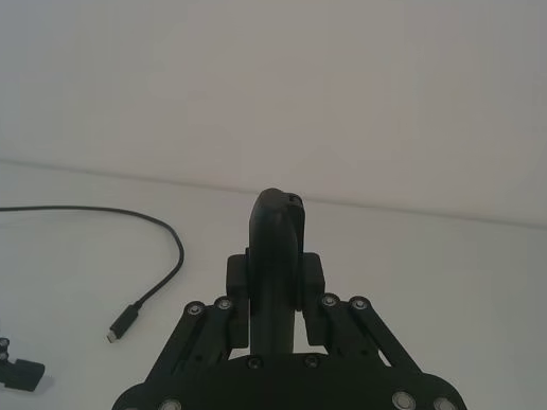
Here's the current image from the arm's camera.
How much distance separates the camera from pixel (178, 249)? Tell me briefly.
Approximately 0.410 m.

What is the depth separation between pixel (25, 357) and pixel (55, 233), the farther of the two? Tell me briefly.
Estimated 0.133 m.

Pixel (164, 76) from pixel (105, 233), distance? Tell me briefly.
Approximately 0.225 m.

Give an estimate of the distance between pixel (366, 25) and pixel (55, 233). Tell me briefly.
Close to 0.404 m.

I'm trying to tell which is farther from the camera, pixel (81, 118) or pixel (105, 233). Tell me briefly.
It's pixel (81, 118).

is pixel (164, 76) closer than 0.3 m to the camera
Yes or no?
No

